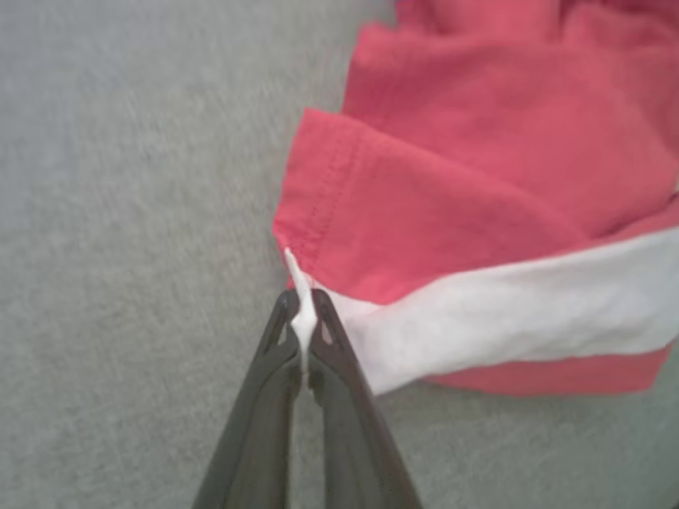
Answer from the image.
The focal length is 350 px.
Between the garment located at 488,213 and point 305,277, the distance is 57mm.
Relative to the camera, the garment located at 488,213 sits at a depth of 106mm.
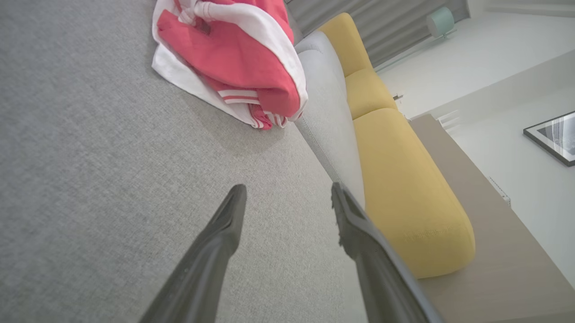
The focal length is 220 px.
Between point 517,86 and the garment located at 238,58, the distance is 2390mm.
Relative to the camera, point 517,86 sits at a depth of 1617mm.
